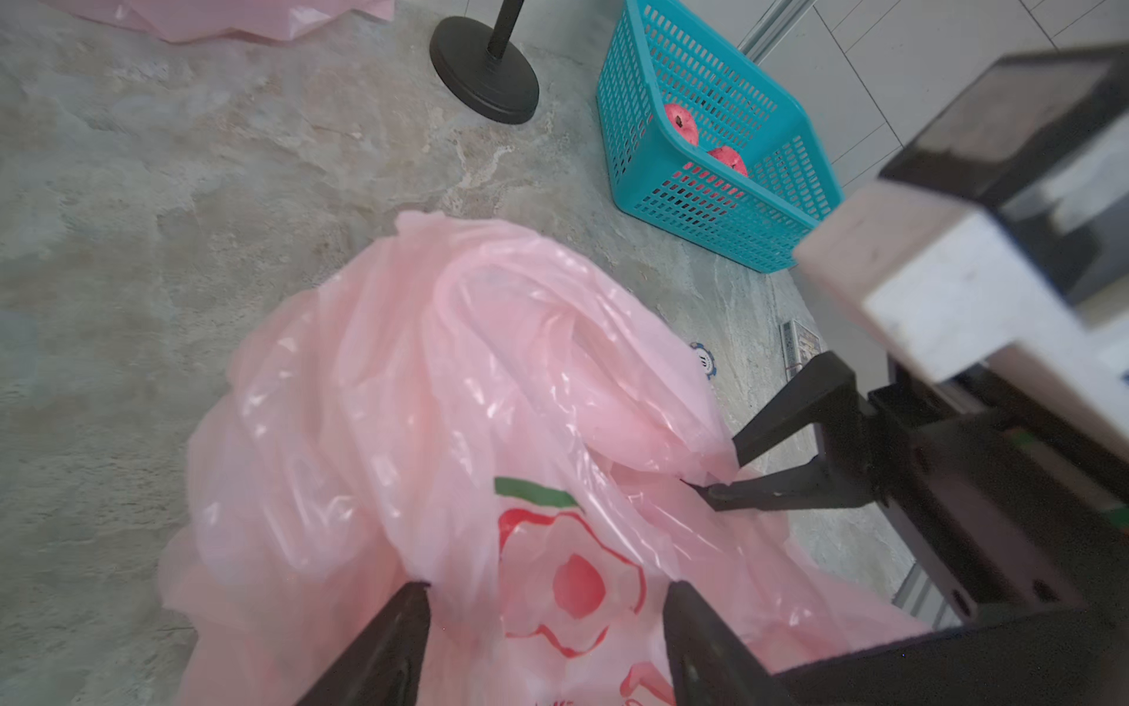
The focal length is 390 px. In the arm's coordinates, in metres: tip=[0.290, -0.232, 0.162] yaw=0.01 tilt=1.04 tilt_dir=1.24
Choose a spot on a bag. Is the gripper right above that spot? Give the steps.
Bag: pixel (174, 25)
Going straight down, the gripper lands at: (413, 589)
Error right in the image ≈ -0.194 m
Error up in the image ≈ 0.293 m
Image right, in the arm's axes = (cos(yaw), sin(yaw)) = (cos(0.01), sin(0.01)) = (1.000, 0.010)
Image up, in the arm's axes = (-sin(yaw), cos(yaw)) = (-0.010, 1.000)
Move = error right · image right + error up · image up = -0.194 · (1.000, 0.010) + 0.293 · (-0.010, 1.000) = (-0.197, 0.291) m
Target = tip + move = (0.290, -0.232) + (-0.197, 0.291) = (0.093, 0.059) m
Length of the move = √((-0.197)² + 0.291²) = 0.351 m
Lined up (within 0.02 m)? 0.351 ≥ 0.02, so no
